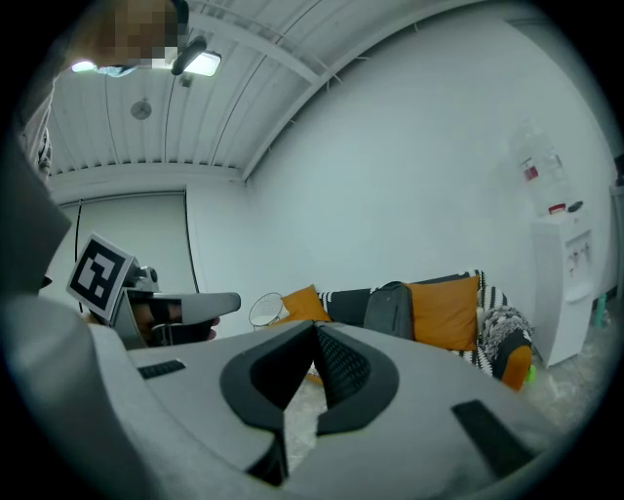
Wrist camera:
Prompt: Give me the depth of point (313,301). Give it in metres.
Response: 1.46 metres

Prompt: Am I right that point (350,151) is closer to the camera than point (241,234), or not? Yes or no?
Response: Yes

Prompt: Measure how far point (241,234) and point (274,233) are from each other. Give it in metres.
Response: 0.58 metres

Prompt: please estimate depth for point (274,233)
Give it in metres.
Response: 2.01 metres

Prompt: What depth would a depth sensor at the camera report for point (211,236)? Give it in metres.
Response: 1.82 metres

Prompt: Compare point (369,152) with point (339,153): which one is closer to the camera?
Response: Point (369,152)

